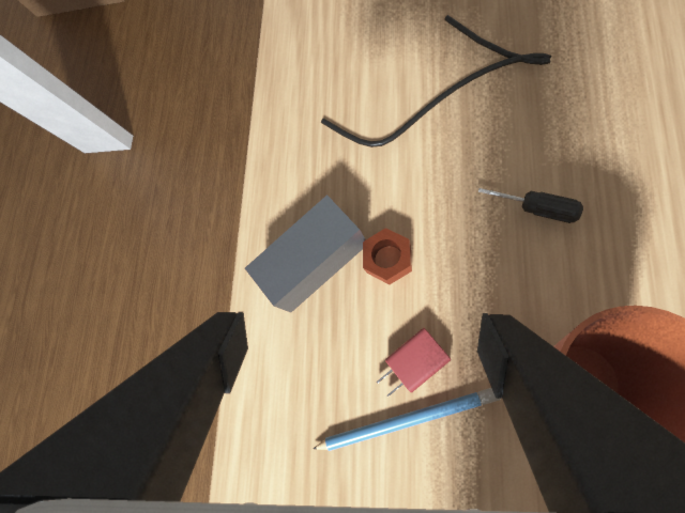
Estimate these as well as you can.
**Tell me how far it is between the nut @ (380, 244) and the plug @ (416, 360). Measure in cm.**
roughly 9.9 cm

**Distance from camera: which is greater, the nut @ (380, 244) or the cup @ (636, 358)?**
The nut is further.

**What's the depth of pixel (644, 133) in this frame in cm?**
The camera is 34.4 cm from pixel (644, 133).

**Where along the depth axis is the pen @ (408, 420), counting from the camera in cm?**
About 31.9 cm.

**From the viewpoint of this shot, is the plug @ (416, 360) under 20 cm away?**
no

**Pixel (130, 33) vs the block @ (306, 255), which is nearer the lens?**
The block @ (306, 255) sits closer.

